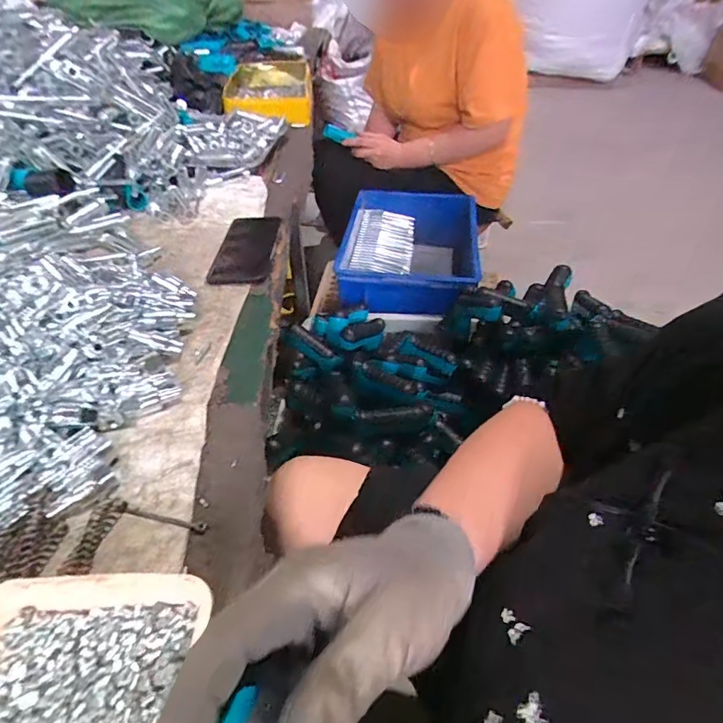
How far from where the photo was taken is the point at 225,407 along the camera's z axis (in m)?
0.454

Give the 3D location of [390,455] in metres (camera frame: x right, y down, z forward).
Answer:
(0.044, 0.142, 0.707)

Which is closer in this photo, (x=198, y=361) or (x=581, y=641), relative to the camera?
(x=581, y=641)

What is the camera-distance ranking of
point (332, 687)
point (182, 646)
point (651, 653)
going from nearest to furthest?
point (332, 687)
point (651, 653)
point (182, 646)

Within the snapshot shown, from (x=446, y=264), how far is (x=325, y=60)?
1410 mm

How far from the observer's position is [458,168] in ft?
4.011

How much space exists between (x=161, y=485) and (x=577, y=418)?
326 millimetres

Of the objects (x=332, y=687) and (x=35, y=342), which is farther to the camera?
(x=35, y=342)

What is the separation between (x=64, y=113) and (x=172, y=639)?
792mm

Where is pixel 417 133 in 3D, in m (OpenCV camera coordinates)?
(0.156, -0.641, 1.315)

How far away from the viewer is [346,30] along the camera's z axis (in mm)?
2427

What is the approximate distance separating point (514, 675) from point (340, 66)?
7.619ft

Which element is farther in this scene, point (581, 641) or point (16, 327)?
point (16, 327)

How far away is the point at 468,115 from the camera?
3.648 feet

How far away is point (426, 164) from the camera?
1.229 m

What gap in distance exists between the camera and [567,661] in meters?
0.220

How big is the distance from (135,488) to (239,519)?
0.301 feet

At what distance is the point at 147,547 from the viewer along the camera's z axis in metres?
0.347

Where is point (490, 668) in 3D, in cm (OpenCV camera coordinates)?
(6.7, 15.9, 24.3)

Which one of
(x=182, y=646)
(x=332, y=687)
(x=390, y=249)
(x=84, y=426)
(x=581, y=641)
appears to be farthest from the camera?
(x=390, y=249)

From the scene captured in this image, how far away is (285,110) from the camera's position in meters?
1.058

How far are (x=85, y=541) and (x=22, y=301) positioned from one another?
0.252 meters

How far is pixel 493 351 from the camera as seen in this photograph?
81.1cm
